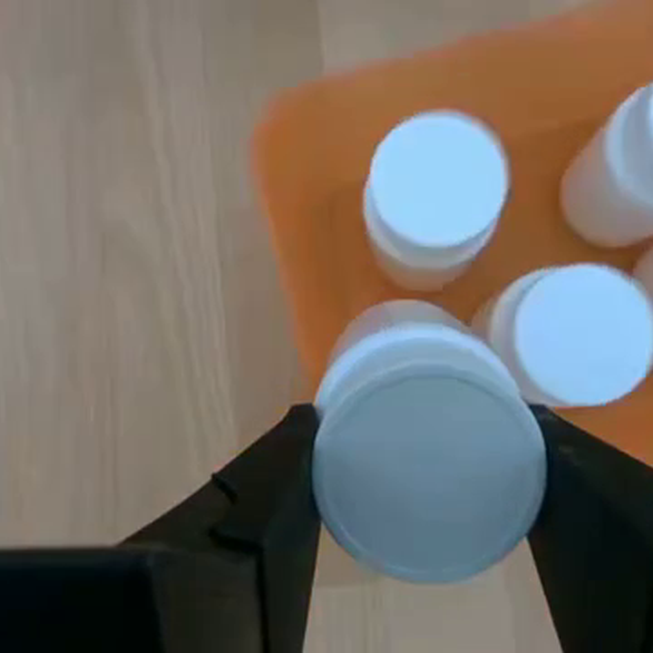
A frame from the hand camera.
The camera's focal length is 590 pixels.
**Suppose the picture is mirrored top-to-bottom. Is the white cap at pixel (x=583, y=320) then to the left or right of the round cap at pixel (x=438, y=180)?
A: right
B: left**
A: right

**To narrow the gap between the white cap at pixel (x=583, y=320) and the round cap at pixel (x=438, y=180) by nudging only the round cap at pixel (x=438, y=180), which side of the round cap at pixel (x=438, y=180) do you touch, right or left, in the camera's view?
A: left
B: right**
A: left

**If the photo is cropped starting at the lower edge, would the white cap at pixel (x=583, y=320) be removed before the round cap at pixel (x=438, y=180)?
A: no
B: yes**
B: yes

